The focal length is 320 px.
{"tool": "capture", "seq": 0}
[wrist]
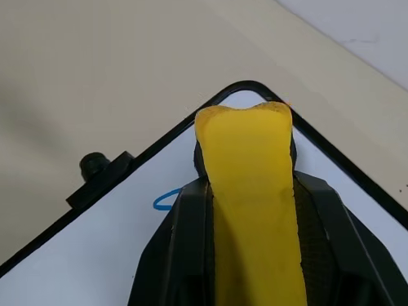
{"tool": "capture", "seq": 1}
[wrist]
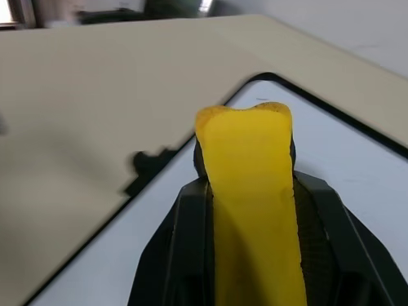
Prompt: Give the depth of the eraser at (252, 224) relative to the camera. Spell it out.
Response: nine centimetres

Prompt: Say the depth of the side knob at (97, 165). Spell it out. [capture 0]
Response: fourteen centimetres

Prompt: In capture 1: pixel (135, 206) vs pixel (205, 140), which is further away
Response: pixel (135, 206)

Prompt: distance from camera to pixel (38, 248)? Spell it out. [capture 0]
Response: thirteen centimetres

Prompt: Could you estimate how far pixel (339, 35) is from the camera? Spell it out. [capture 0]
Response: fifty-four centimetres

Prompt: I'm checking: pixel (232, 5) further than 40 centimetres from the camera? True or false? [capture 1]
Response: true

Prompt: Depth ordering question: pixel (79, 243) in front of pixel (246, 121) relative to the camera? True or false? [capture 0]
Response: false

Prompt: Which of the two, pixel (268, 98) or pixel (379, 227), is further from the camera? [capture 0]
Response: pixel (268, 98)

